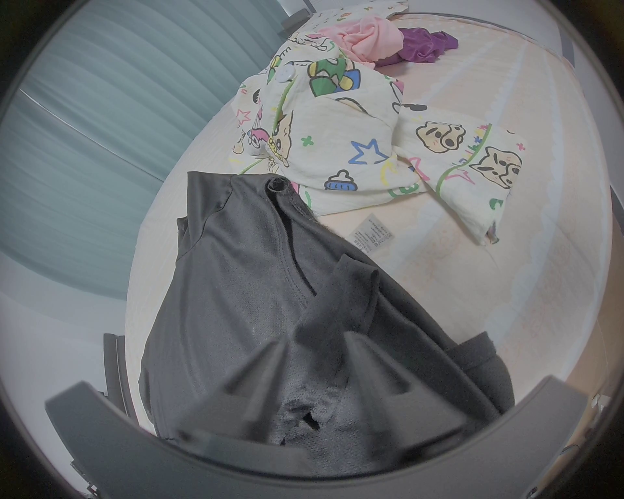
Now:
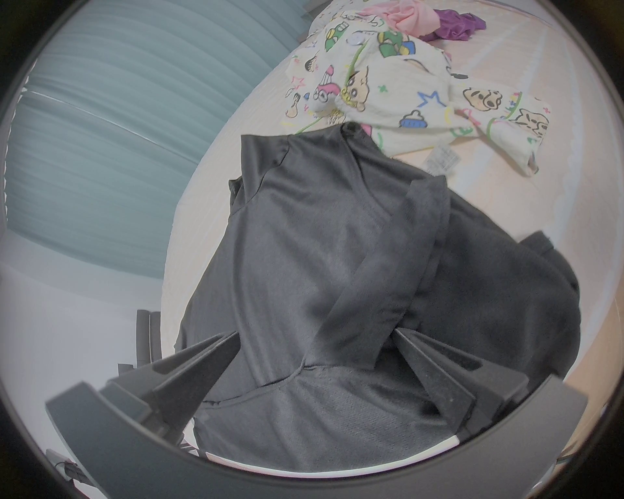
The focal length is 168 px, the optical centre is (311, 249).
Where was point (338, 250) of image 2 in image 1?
[263, 323]
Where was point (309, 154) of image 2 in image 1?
[248, 202]
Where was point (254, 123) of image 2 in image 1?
[213, 149]
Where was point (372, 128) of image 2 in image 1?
[299, 186]
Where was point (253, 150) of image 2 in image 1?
[198, 190]
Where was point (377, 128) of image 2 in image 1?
[304, 186]
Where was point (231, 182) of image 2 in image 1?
[179, 221]
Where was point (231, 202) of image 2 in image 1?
[179, 243]
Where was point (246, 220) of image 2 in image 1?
[190, 268]
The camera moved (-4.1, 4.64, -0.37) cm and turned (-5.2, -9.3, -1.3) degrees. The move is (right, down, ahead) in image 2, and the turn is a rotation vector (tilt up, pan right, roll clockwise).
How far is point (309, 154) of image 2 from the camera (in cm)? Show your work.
In image 1: (248, 202)
Lens distortion: too large to triangulate
Estimated depth ≈ 19.9 cm
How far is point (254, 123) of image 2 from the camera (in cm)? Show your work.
In image 1: (213, 149)
Lens distortion: too large to triangulate
Estimated depth ≈ 41.3 cm
